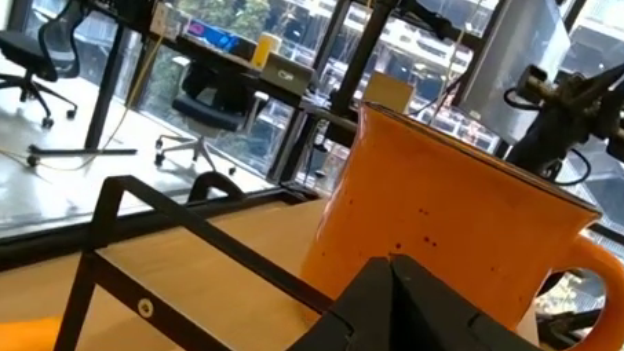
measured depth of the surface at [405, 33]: 325 centimetres
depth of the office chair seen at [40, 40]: 294 centimetres
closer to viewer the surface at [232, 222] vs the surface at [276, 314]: The surface at [276, 314]
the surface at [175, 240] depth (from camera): 22 centimetres
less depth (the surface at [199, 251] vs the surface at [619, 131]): The surface at [199, 251]
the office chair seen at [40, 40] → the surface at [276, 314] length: 334 centimetres
